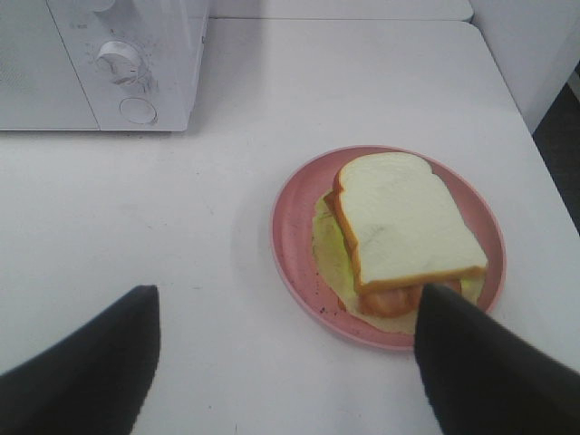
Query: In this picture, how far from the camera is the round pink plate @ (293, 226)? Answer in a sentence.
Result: The depth is 43.1 centimetres.
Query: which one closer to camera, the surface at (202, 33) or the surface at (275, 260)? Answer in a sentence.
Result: Pretty sure it's the surface at (275, 260).
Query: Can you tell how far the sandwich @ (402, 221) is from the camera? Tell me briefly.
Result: 38.5 centimetres, roughly.
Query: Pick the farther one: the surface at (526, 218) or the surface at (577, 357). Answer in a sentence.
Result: I'd go with the surface at (526, 218).
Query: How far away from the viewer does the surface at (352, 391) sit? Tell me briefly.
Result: Depth: 35.5 centimetres.
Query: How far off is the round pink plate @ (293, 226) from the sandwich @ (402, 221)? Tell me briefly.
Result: Roughly 10.4 centimetres in a straight line.
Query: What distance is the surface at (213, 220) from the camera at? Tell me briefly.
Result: Around 44.6 centimetres.
